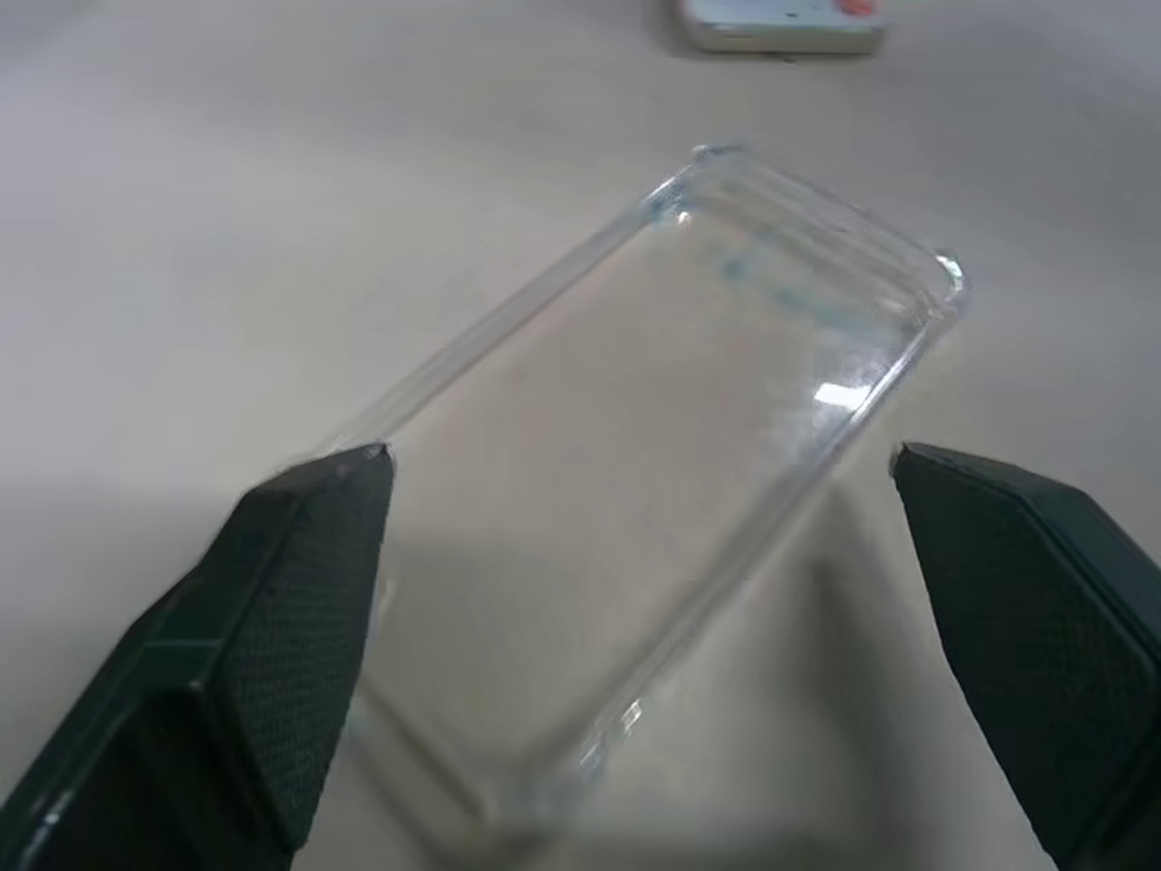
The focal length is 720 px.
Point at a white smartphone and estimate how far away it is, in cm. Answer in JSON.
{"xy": [755, 35], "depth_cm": 17.4}
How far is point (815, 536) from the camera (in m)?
0.110
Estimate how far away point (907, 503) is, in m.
0.092
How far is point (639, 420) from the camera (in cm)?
12.1
